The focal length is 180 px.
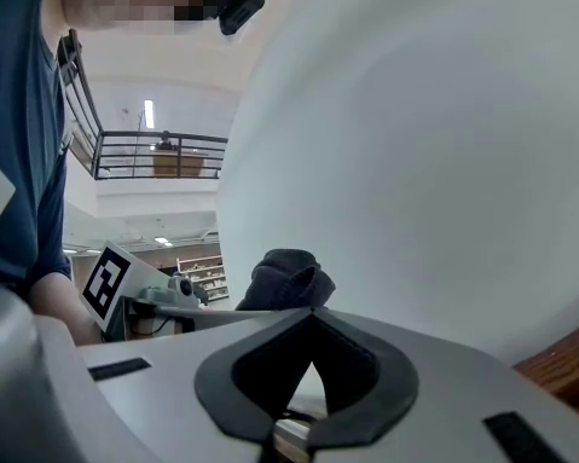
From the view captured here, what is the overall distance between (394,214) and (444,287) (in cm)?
10.5

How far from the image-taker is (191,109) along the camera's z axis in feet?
11.137

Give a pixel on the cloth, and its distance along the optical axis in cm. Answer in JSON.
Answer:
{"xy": [284, 276], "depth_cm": 14.6}

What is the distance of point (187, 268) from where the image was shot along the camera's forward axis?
5799 mm

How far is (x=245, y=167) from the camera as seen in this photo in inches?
24.30

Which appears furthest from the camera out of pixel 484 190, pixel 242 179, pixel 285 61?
pixel 242 179

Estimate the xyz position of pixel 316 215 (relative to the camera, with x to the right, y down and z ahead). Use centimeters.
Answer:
(4.8, -2.9, 33.1)

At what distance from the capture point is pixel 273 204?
0.466m

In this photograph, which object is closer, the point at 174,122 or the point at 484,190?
the point at 484,190

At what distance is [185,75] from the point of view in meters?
2.776

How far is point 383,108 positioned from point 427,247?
7.50 inches

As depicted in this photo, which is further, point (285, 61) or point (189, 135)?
point (189, 135)

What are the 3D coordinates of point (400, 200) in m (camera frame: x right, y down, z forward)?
(0.134, -0.038, 0.194)

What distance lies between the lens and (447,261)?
151mm

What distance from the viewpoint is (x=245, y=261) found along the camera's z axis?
70.3 centimetres

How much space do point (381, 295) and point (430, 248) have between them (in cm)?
9.9

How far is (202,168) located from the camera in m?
3.114

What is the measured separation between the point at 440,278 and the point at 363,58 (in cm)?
33.6
